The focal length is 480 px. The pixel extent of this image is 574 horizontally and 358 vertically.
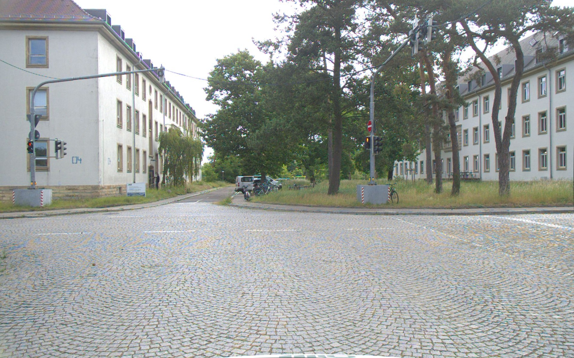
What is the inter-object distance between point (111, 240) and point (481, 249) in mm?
8901

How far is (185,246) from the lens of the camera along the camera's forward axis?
10856 mm

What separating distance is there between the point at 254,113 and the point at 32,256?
32.9 metres

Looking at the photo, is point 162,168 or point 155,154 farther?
point 162,168

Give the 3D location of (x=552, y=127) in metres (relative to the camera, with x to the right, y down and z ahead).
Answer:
(25.43, -4.53, 47.04)

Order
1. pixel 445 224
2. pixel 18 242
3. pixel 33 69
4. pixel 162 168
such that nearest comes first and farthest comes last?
pixel 18 242 → pixel 445 224 → pixel 33 69 → pixel 162 168

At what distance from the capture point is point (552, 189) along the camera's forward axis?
24646 millimetres

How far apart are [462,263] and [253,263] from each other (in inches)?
147

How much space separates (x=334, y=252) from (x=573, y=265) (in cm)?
441

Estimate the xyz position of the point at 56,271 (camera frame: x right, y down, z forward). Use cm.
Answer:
(-395, 154, 812)

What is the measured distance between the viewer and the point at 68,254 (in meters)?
9.94

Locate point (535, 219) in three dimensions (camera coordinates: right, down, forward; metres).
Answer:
(8.70, 1.48, 17.20)

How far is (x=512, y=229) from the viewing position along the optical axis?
14.2 m

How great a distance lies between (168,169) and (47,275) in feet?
159

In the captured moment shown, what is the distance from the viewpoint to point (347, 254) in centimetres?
972

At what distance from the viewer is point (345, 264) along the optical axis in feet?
28.1

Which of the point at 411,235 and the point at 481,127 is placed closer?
the point at 411,235

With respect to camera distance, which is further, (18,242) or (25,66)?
(25,66)

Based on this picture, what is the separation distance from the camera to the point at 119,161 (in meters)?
40.0

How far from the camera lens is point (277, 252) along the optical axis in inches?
390

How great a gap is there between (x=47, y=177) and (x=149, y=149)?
1676cm

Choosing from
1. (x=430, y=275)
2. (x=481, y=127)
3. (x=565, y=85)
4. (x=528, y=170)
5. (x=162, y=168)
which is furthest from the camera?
(x=481, y=127)

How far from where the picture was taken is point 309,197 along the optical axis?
29.7 meters
